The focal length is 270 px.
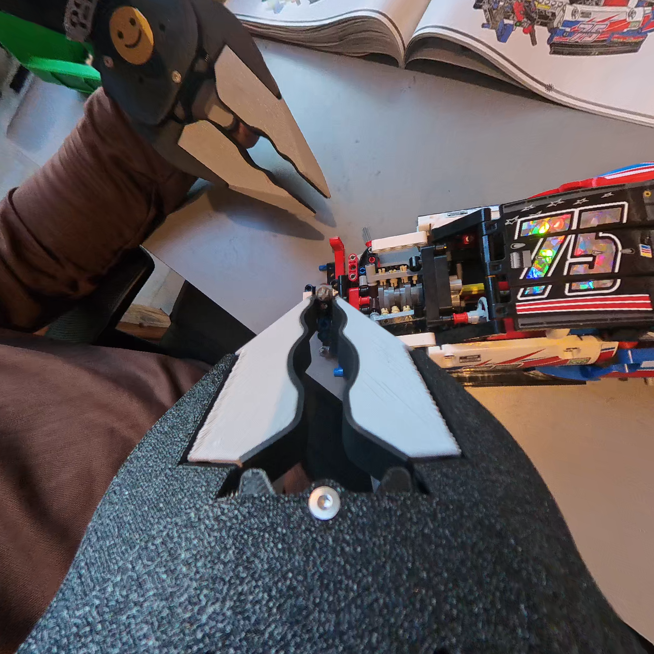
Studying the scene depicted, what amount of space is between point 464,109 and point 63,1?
0.881ft

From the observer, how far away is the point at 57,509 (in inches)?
7.44

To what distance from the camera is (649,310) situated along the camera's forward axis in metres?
0.130

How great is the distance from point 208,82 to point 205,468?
238 mm

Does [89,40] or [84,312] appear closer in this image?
[89,40]

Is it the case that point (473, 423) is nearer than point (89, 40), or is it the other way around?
point (473, 423)

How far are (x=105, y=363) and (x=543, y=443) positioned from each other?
395 mm

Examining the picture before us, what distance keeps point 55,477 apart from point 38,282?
0.753 ft

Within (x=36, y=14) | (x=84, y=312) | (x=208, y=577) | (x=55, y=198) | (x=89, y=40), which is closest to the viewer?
(x=208, y=577)

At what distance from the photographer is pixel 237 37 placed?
0.530ft

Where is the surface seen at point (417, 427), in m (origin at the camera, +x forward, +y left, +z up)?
(0.070, -0.023, -0.026)

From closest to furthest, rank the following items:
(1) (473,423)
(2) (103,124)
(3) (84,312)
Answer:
1. (1) (473,423)
2. (2) (103,124)
3. (3) (84,312)

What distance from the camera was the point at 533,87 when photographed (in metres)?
0.214

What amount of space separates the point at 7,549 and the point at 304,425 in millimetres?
234

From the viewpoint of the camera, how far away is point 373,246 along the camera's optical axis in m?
0.203

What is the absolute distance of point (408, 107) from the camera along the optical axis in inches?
9.97

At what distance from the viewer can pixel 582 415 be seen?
18.7 centimetres

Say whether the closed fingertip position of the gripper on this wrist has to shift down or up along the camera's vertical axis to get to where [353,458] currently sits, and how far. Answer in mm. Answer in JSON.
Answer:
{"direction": "down", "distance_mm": 50}

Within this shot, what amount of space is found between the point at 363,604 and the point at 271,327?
8.4cm

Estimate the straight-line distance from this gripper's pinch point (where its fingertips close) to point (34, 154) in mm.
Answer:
601

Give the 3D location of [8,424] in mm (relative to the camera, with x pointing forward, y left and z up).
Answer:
(206, 239, -73)

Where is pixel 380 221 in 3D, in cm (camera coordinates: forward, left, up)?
(24.9, -4.9, 9.6)

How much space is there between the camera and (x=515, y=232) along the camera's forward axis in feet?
0.496

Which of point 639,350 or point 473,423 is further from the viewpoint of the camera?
point 639,350

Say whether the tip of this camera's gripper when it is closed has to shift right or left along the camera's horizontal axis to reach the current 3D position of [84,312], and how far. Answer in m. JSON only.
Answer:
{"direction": "left", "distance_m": 0.331}

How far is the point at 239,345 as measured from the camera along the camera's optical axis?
37.3 cm

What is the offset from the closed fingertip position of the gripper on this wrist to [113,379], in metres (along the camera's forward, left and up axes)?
(0.118, 0.210, -0.066)
